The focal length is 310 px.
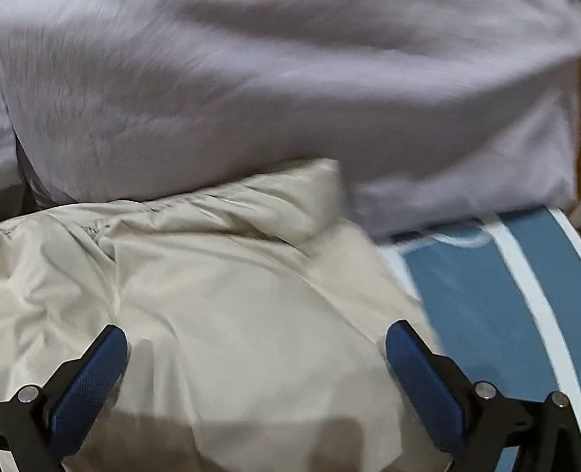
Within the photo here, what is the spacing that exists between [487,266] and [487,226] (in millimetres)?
45

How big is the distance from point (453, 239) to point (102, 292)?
245 millimetres

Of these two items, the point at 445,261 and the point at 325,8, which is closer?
the point at 325,8

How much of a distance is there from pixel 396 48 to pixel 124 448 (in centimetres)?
22.6

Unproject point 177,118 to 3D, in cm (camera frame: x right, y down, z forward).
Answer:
(-5.5, -5.9, 13.9)

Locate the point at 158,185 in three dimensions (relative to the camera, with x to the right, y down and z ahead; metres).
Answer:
(-0.079, -0.031, 0.176)

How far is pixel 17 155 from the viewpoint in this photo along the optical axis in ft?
0.514

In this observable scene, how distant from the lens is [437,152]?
19.0 cm

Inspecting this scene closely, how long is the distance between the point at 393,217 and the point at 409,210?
0.044ft

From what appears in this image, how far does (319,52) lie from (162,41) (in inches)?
2.87

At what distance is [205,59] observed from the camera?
120mm

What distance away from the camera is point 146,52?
0.372ft

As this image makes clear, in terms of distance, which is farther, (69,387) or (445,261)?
(445,261)

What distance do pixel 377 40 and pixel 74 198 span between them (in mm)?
228

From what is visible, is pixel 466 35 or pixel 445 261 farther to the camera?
pixel 445 261

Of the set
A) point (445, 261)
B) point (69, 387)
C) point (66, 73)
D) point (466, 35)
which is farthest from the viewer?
point (445, 261)

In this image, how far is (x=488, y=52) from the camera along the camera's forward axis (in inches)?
5.97

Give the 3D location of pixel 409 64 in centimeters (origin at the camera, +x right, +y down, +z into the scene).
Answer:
(6.7, -9.2, 14.2)

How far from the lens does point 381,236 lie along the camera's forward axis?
0.737ft

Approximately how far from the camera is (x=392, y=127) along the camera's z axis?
6.60 inches

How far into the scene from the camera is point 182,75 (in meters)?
0.124

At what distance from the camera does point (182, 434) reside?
3.74 inches

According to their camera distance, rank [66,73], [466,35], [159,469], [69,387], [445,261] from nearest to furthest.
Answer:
[69,387], [159,469], [66,73], [466,35], [445,261]
